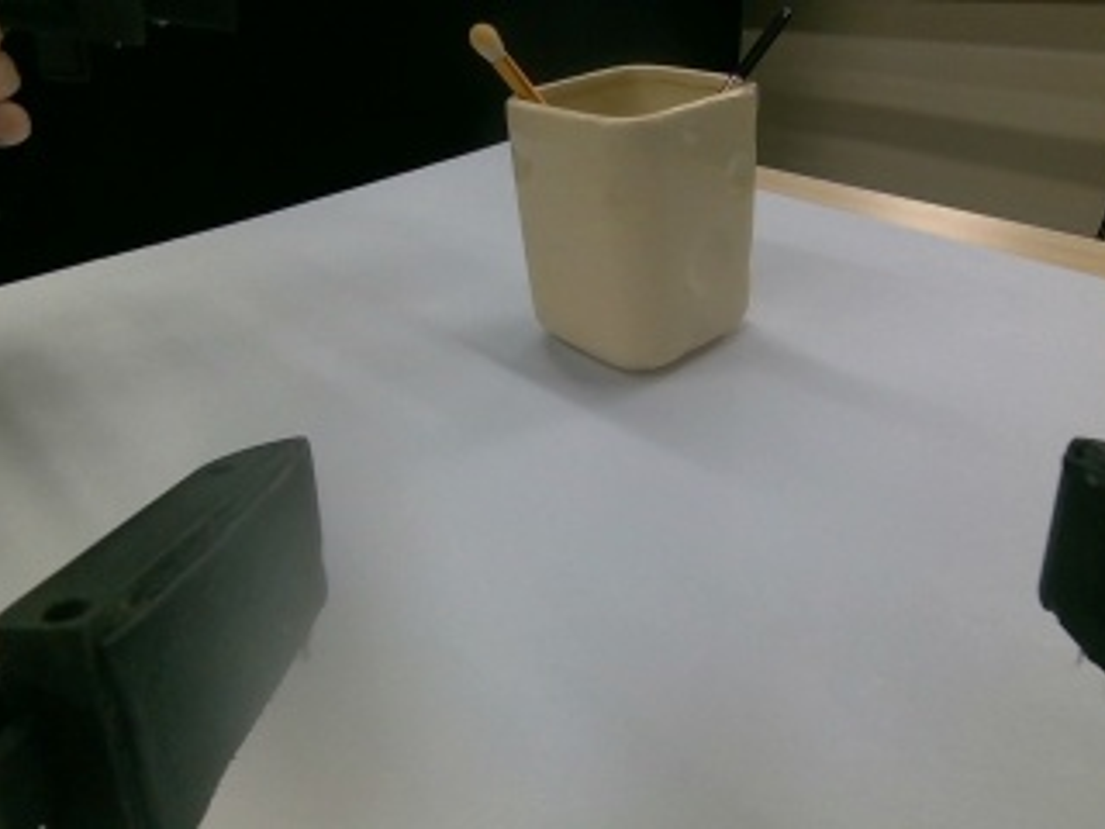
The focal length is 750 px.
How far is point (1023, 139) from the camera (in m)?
1.32
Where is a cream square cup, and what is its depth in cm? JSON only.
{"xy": [637, 143], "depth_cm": 26.6}
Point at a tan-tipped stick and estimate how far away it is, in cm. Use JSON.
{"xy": [485, 39], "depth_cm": 28.7}
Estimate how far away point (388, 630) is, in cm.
22.2
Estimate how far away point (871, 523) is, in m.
0.24
